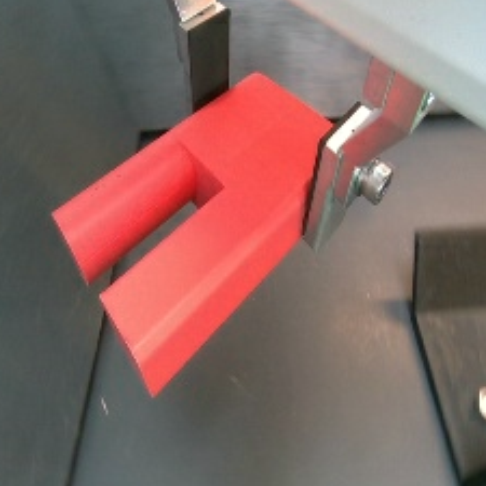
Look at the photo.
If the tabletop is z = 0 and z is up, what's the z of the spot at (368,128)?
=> 13.4 cm
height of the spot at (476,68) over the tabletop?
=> 17.3 cm
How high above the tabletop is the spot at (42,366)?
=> 2.9 cm
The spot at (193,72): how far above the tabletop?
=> 11.8 cm
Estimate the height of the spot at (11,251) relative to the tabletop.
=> 5.4 cm
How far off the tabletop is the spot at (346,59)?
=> 3.7 cm
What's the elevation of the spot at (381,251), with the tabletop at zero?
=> 0.0 cm
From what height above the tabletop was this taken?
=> 20.5 cm
